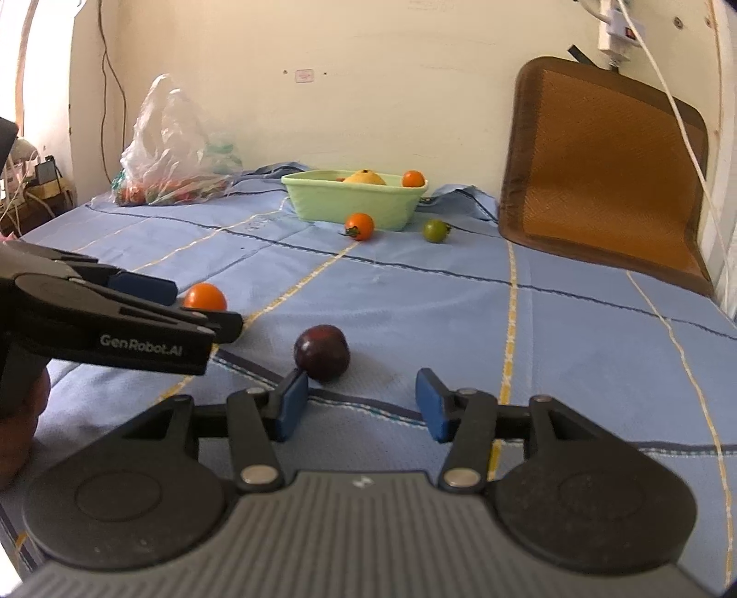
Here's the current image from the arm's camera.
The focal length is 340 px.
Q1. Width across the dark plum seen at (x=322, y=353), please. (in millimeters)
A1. About 28 mm across.

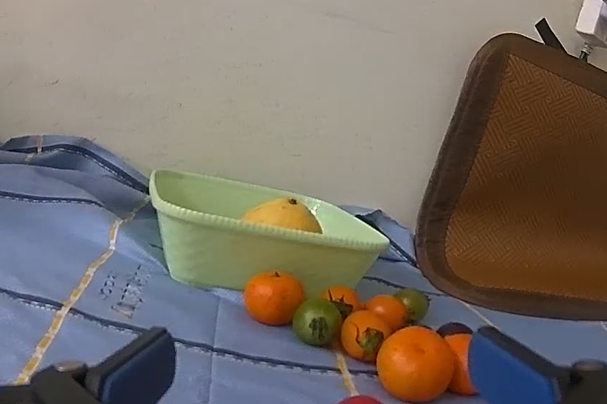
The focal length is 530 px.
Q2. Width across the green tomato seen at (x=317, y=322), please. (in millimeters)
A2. About 27 mm across.

